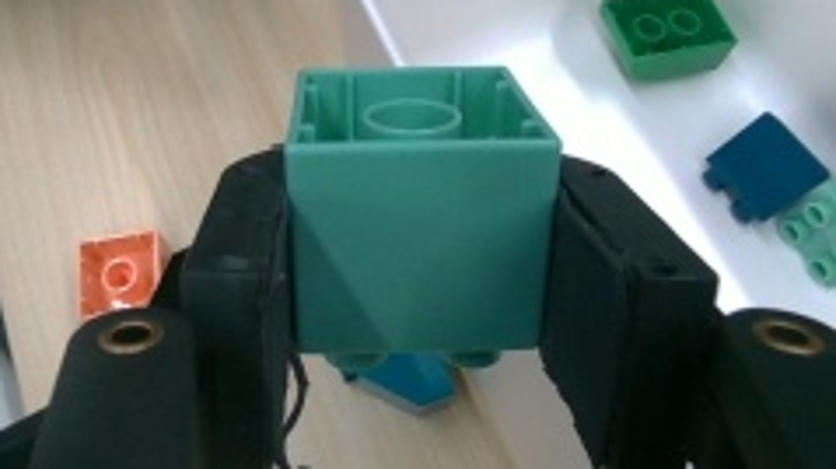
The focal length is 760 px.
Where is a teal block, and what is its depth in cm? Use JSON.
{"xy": [421, 201], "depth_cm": 9.0}
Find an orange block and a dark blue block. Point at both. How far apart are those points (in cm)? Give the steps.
Orange block: pixel (120, 271), depth ≈ 29.2 cm
Dark blue block: pixel (764, 166), depth ≈ 28.4 cm
Difference across the image ≈ 24.7 cm
Depth difference = 29.2 - 28.4 = 0.8 cm
Straight-line distance = sqrt(difference across the image^2 + depth difference^2) = sqrt(24.7^2 + 0.8^2) = 24.7 cm
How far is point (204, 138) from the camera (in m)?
0.34
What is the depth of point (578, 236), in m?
0.08
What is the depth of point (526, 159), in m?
0.09
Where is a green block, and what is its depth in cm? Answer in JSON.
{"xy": [666, 29], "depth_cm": 31.6}
